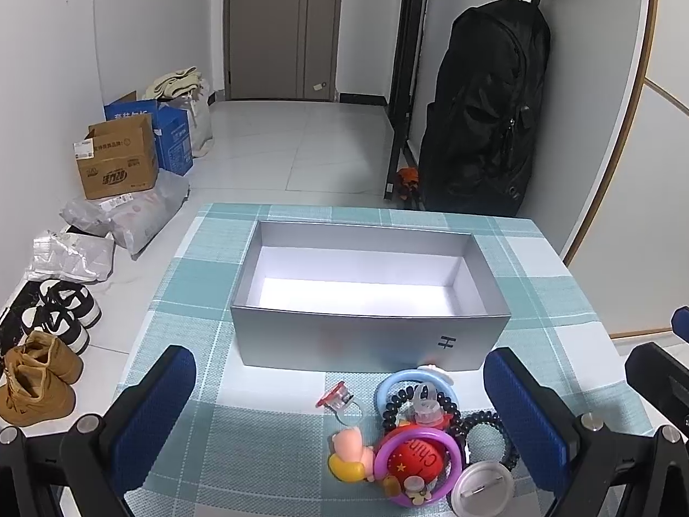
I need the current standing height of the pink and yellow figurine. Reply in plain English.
It stands 23 millimeters high.
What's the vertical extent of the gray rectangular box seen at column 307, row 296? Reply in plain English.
It stands 61 millimeters high.
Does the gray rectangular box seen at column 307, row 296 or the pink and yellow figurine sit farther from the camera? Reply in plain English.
The gray rectangular box is more distant.
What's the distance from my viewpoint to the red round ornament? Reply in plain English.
The red round ornament sits about 172 millimeters away.
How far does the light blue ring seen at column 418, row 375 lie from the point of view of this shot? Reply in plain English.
221 millimeters from the camera.
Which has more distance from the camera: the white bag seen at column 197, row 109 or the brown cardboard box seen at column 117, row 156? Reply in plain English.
My answer is the white bag.
